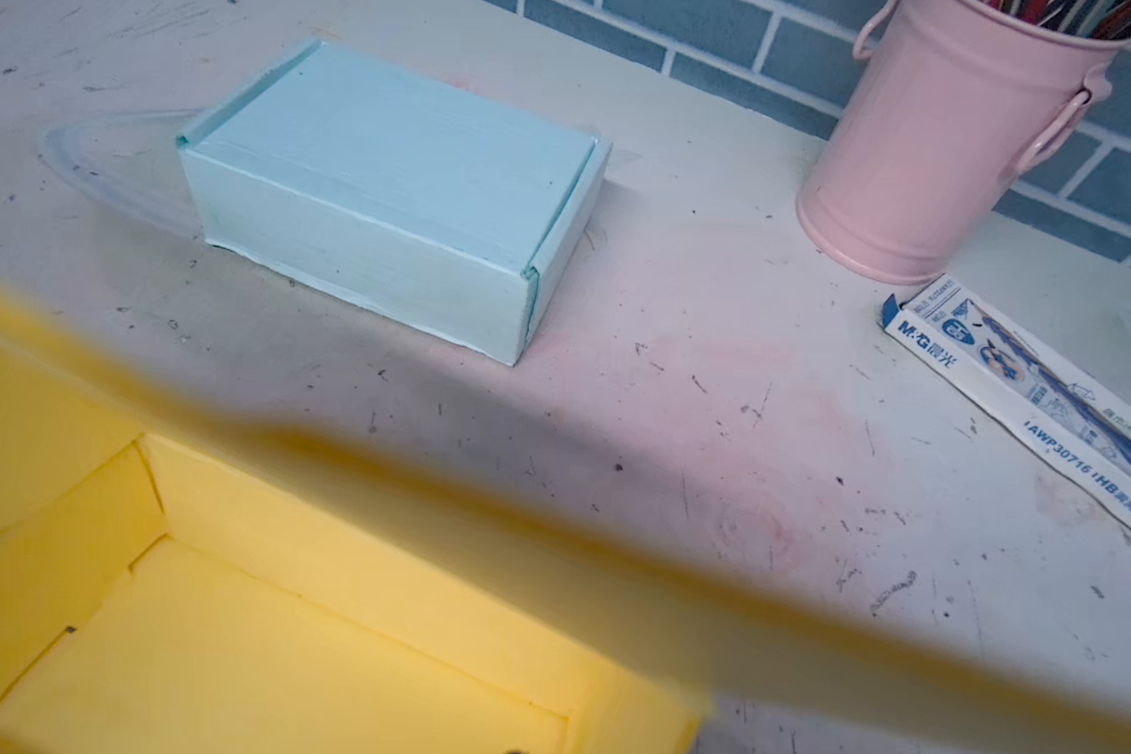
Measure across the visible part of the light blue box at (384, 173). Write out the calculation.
True size ≈ 11.2 cm
Endpoints: (337, 296), (422, 77)
Apparent size = √((422 − 337)² + (296 − 77)²) = 235 px
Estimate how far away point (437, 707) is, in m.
0.172
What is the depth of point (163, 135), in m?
0.296
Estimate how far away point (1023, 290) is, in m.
0.340
